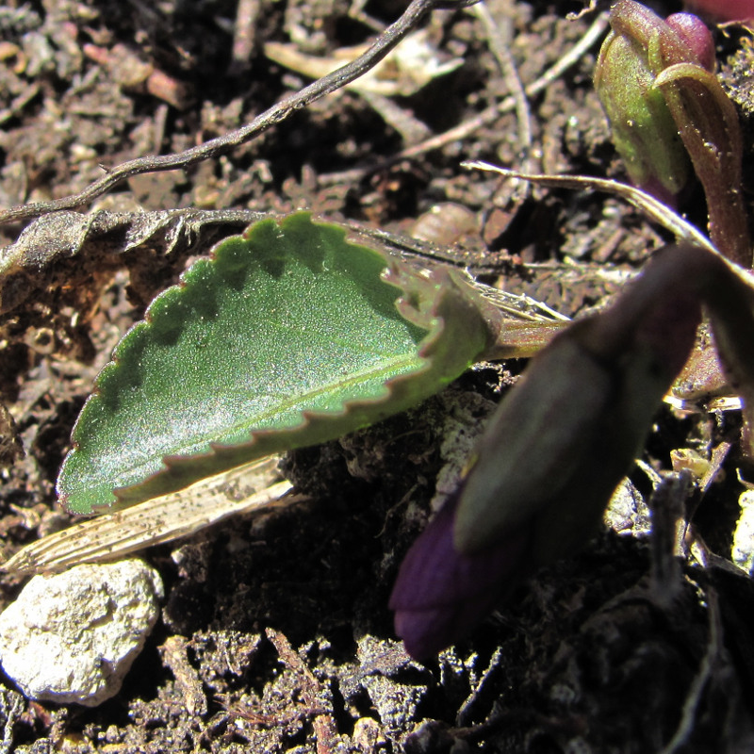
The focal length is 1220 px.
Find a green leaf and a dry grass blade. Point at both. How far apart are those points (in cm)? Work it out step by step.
Green leaf: at (268, 361), depth ≈ 5.3 cm
Dry grass blade: at (155, 521), depth ≈ 5.8 cm
Difference across the image ≈ 0.9 cm
Depth difference = 5.8 - 5.3 = 0.5 cm
Distance = sqrt(difference across the image^2 + depth difference^2) = sqrt(0.9^2 + 0.5^2) = 1.0 cm
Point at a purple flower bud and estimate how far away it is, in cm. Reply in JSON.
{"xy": [553, 451], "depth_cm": 4.3}
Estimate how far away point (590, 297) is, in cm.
6.1
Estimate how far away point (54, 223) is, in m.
0.056
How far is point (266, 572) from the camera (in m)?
0.057
